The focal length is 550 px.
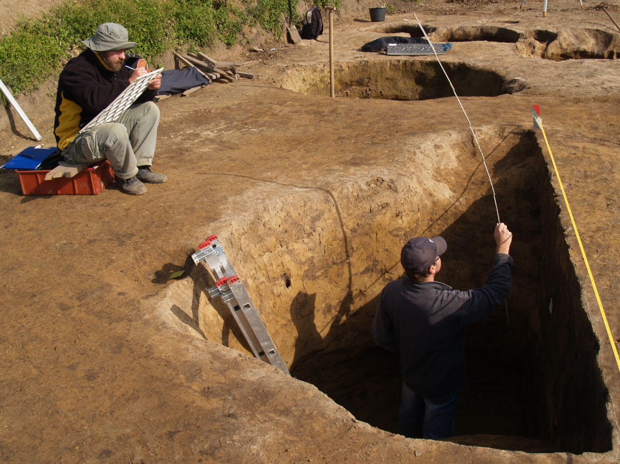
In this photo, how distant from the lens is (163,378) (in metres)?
3.03

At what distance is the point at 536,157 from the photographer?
5574mm

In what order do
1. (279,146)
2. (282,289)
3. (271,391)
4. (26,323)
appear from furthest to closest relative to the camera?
(279,146)
(282,289)
(26,323)
(271,391)

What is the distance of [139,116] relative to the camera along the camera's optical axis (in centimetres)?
529

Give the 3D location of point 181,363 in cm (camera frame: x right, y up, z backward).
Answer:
(-72, -74, -312)

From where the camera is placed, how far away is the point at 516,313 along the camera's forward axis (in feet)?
19.2

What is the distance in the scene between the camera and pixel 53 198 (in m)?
5.12

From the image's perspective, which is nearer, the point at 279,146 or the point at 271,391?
the point at 271,391

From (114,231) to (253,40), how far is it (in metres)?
7.65

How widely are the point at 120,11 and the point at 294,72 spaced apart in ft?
9.97

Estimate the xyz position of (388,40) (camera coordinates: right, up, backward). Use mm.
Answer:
(1567, 3828, -10985)

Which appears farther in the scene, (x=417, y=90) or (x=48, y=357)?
(x=417, y=90)

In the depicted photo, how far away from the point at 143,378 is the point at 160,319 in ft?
1.78

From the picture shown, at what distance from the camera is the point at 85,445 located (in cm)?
267

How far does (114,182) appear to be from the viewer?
5.34 m

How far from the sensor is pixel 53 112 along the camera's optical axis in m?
7.83

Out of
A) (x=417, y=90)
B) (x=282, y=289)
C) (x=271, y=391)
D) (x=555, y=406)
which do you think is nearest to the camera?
(x=271, y=391)

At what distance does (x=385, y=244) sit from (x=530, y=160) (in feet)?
5.70

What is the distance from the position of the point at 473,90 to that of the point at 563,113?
311 centimetres

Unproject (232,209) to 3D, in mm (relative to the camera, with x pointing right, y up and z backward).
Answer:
(-664, 190, -4711)

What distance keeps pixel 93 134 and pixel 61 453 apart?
297 cm

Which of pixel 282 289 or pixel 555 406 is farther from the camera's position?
pixel 282 289

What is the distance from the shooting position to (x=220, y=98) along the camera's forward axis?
802 centimetres
